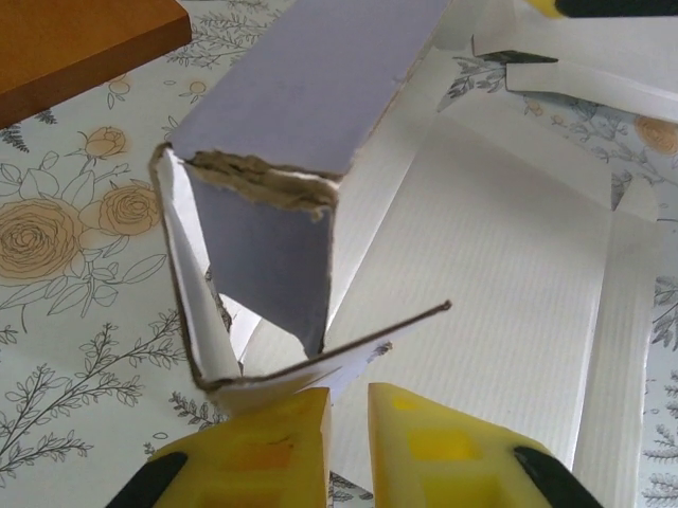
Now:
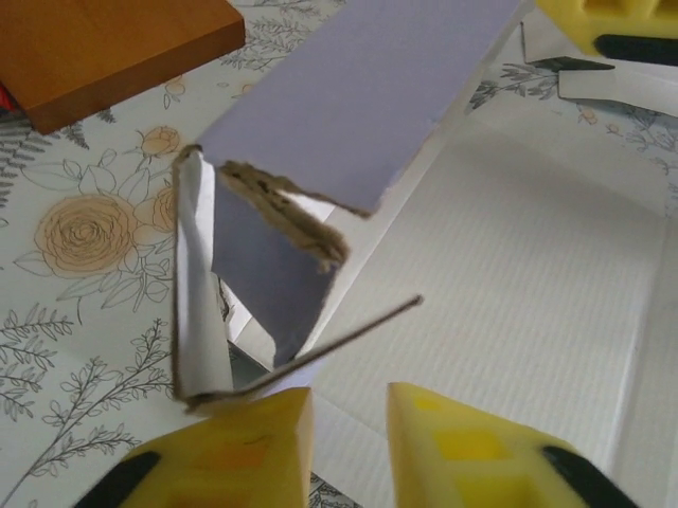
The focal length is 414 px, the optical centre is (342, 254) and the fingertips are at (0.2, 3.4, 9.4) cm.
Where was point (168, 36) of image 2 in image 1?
[109, 33]
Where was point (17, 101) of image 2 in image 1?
out of view
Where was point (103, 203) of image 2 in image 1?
[45, 208]
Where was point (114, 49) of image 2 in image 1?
[51, 47]
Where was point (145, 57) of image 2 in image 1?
[85, 56]
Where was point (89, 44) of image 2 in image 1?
[23, 43]
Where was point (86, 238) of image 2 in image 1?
[28, 244]
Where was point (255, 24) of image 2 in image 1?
[202, 19]
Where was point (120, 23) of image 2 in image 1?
[56, 20]
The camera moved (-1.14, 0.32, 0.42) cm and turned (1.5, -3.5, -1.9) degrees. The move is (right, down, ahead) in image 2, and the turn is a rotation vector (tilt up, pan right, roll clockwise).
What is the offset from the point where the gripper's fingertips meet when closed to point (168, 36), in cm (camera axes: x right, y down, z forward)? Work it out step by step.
Same point in image 1: (109, 33)
Lens distortion: small, but there's too little parallax to triangulate reliably
Estimated depth ≈ 21.1 cm
Right of the camera ≈ -9.0 cm
Down from the camera ≈ -11.3 cm
Offset = (right, down, depth) − fingertips = (-9.0, -11.3, 21.1) − (0.2, 3.4, 9.4) = (-9.2, -14.7, 11.7) cm
If I closed now, would that point be between the fingertips? no
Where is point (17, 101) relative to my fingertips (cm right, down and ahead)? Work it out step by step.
Same point in image 1: out of view, so can't triangulate
Estimated depth ≈ 17.9 cm
Right of the camera ≈ -14.2 cm
Down from the camera ≈ -6.7 cm
Offset = (right, down, depth) − fingertips = (-14.2, -6.7, 17.9) − (0.2, 3.4, 9.4) = (-14.4, -10.1, 8.5) cm
If I closed now, would that point be between the fingertips? no
